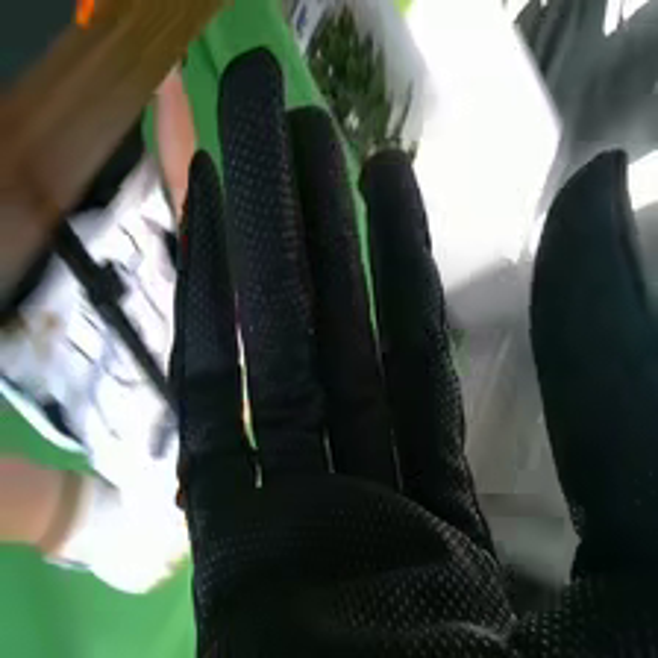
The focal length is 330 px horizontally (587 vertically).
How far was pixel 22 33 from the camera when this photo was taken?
0.22 m

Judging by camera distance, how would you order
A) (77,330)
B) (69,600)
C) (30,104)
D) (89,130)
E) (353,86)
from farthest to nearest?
(353,86) > (69,600) > (77,330) > (89,130) > (30,104)

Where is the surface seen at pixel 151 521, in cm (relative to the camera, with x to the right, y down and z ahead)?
(-41.4, 25.1, 75.4)

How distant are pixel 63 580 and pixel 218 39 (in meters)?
1.00

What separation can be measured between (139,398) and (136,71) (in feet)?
1.54

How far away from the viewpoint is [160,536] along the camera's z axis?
0.77 meters

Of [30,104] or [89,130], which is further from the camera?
[89,130]

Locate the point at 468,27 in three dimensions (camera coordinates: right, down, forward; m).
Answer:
(1.062, -1.310, 2.567)

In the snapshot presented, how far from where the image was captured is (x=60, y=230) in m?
0.36

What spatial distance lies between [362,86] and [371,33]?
0.25 metres

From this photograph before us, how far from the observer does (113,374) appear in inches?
26.55

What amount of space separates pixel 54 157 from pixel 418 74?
2.97 m

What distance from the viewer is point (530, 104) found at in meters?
2.64

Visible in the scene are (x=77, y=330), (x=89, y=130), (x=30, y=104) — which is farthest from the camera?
(x=77, y=330)

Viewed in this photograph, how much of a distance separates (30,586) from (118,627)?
9.54 inches

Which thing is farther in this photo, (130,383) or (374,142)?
(374,142)

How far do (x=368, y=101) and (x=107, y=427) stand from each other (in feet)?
8.77

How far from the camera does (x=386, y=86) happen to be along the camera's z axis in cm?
298.2

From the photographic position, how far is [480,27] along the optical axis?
2550 mm

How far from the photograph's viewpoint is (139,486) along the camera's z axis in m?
0.73

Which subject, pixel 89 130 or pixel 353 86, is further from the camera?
pixel 353 86

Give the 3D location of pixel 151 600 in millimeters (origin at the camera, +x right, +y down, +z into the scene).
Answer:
(-562, 480, 1023)

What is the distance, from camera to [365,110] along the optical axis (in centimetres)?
292.7
